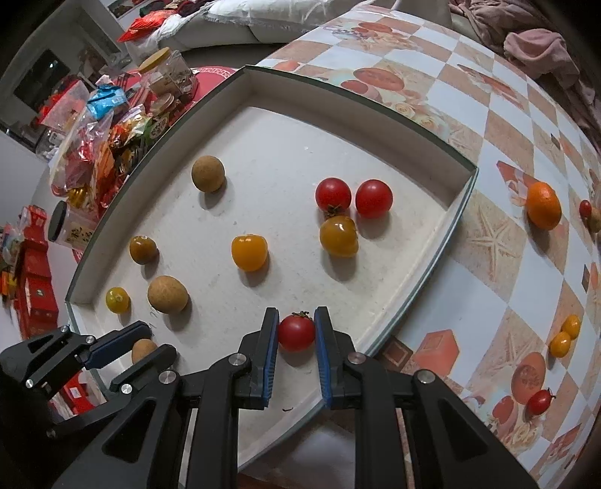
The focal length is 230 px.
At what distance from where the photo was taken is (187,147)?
17.4 centimetres

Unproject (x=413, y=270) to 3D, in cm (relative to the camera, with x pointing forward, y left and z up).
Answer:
(12.3, -7.0, -0.8)

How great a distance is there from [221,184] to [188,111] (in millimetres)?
78

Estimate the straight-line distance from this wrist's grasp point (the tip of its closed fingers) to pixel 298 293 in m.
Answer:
0.016

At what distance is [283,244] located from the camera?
0.141 meters

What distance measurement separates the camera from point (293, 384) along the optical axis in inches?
4.75

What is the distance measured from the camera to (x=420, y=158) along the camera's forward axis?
12.8 centimetres

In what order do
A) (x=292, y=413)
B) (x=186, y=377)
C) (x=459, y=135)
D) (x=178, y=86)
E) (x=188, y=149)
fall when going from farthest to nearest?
1. (x=178, y=86)
2. (x=188, y=149)
3. (x=459, y=135)
4. (x=292, y=413)
5. (x=186, y=377)

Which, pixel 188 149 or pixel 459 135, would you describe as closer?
pixel 459 135

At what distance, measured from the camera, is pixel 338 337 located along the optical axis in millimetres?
92

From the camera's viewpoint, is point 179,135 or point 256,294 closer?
point 256,294

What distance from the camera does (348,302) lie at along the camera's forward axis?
0.415 feet

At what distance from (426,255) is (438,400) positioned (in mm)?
86

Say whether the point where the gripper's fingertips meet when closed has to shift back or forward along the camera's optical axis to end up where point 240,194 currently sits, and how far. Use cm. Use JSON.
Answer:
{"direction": "forward", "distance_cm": 2.6}

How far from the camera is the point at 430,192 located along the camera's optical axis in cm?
13.2

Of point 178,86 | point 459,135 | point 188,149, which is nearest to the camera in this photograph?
point 459,135

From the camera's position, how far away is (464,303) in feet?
0.373

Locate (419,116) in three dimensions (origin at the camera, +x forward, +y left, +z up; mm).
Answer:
(148, -105, 118)

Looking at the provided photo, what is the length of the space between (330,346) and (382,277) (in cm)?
6.1

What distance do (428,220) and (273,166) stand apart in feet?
0.367

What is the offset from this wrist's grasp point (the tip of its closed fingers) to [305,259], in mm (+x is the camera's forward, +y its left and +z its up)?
(7, -5, 35)

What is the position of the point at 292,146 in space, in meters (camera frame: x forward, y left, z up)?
(0.158, 0.002, 0.082)

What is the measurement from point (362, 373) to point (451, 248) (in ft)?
0.346

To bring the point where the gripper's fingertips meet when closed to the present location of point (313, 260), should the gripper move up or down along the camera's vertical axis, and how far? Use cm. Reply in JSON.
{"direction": "up", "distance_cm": 3.4}

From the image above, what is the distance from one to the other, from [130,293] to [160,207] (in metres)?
0.077

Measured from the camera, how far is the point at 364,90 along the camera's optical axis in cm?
16.4

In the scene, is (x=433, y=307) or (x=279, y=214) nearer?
(x=433, y=307)
